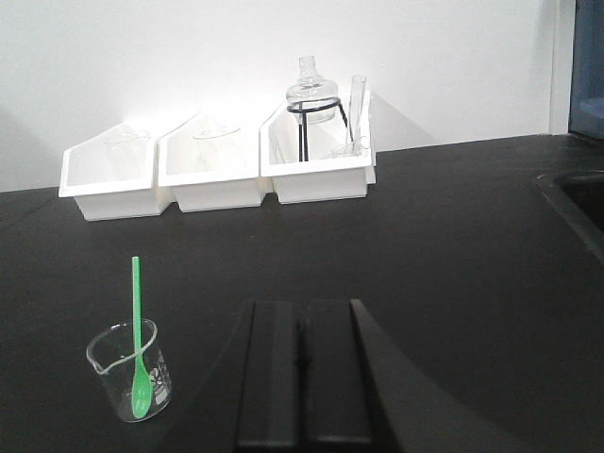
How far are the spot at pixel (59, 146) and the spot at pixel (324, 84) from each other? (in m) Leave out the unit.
0.583

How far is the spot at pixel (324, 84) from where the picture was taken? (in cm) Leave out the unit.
66.1

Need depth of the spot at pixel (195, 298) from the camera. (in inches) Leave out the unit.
19.0

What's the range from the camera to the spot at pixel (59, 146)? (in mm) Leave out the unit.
936

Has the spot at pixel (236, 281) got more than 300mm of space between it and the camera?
Yep.

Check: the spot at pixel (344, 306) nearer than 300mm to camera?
Yep.

